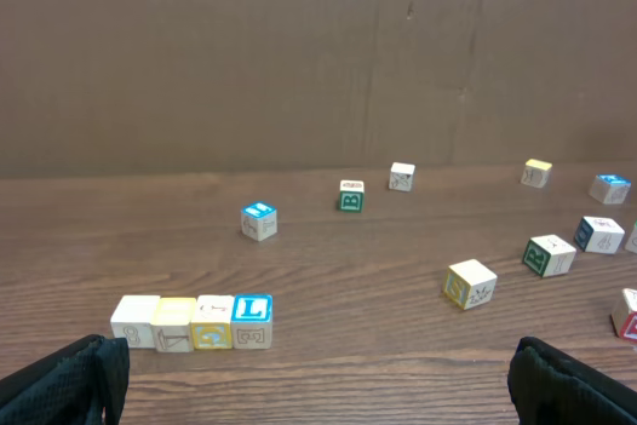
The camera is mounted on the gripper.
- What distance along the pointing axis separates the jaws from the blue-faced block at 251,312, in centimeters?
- 16.8 centimeters
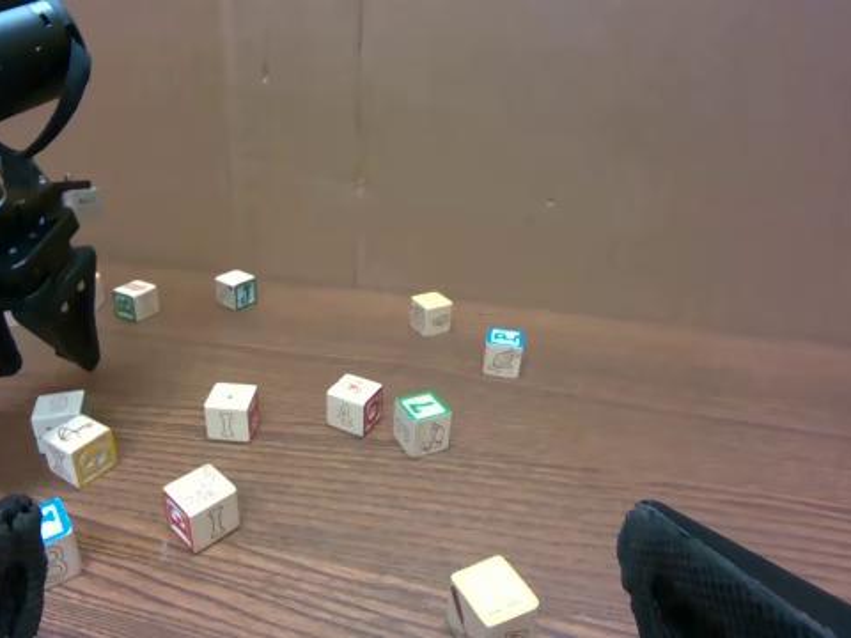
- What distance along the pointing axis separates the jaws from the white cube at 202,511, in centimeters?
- 16.3 centimeters
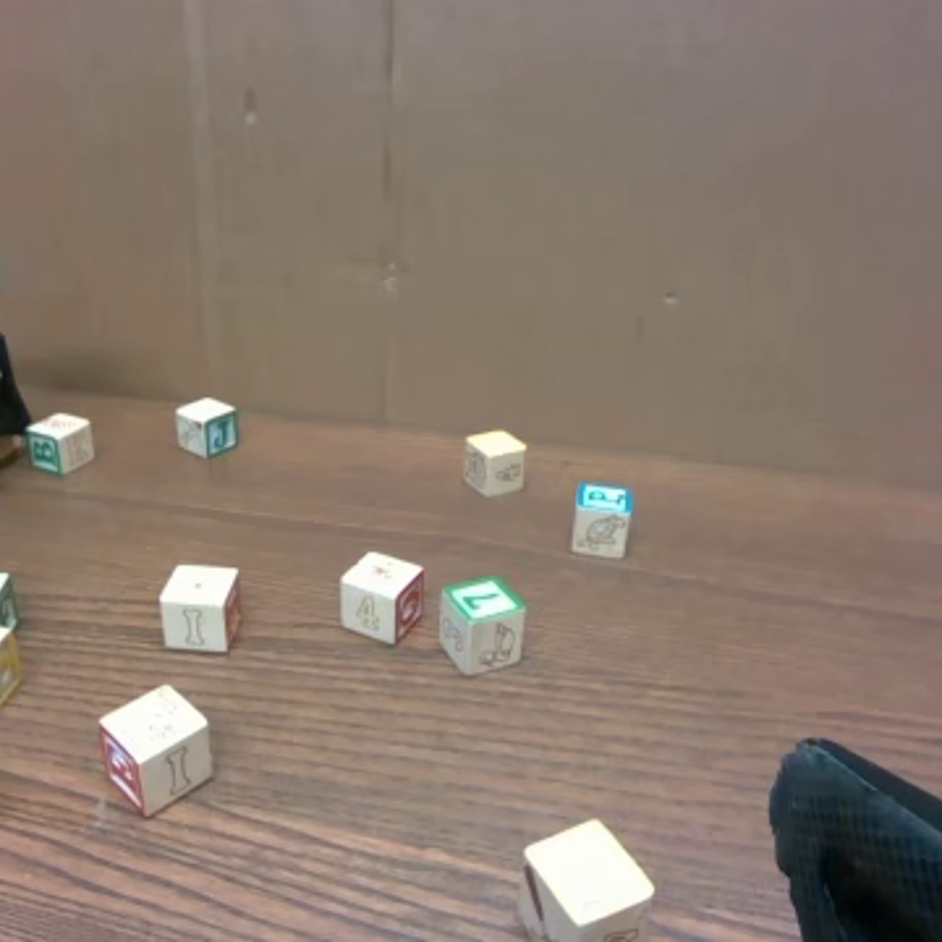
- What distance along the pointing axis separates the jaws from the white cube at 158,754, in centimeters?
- 16.4 centimeters
